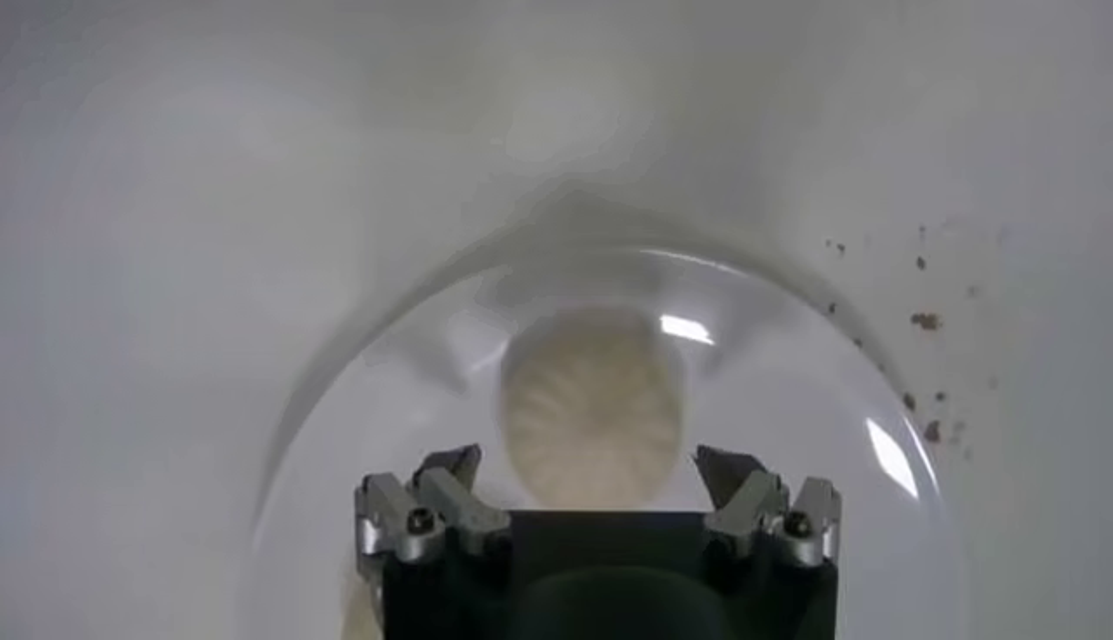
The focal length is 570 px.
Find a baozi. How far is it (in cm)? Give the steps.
Pixel: (592, 409)
Edge pixels: (499, 407), (682, 407)
Apparent span = 682 - 499 = 183 px
True span ≈ 8.5 cm
Distance from the camera = focal length × true span / apparent span = 570 × 8.5 / 183 = 26.5 cm
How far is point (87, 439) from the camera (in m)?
0.252
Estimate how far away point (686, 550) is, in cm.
14.8
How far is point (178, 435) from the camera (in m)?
0.254
